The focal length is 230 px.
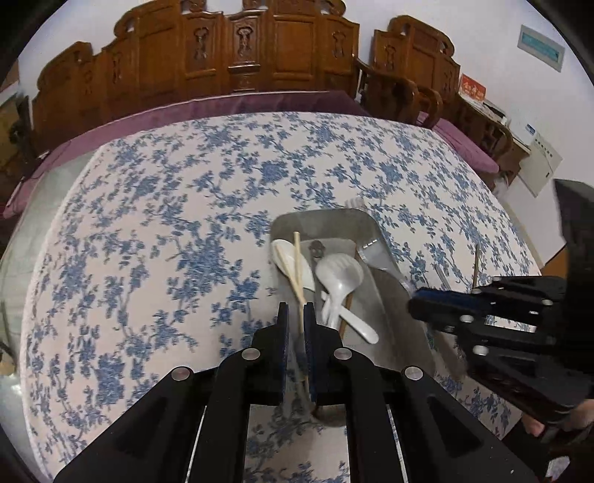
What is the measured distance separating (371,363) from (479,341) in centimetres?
7.6

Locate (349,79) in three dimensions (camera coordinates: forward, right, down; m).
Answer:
(0.955, 0.287, -0.943)

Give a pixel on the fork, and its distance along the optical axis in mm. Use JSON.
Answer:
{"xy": [378, 256], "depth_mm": 272}

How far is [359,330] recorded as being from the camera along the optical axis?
220 millimetres

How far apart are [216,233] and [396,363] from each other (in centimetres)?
26.9

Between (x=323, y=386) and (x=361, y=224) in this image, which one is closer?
(x=323, y=386)

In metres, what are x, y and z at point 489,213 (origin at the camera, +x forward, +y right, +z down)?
(0.394, 0.459, -0.095)

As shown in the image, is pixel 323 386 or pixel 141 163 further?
pixel 141 163

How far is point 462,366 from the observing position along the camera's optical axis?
207 mm

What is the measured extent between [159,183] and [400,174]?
1.497 feet

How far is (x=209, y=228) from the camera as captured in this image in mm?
289

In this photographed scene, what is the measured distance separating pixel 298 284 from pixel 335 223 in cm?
8.8

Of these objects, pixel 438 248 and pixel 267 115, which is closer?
pixel 438 248

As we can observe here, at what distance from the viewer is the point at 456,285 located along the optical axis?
0.274m

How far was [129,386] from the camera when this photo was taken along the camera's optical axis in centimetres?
16.5

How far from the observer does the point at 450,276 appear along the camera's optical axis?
283mm

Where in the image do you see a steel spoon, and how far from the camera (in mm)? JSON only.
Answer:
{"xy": [316, 250], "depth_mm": 280}

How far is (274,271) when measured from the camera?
10.34 inches

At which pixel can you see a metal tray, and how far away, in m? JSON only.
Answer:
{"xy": [326, 219], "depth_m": 0.264}

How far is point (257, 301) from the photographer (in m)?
0.241
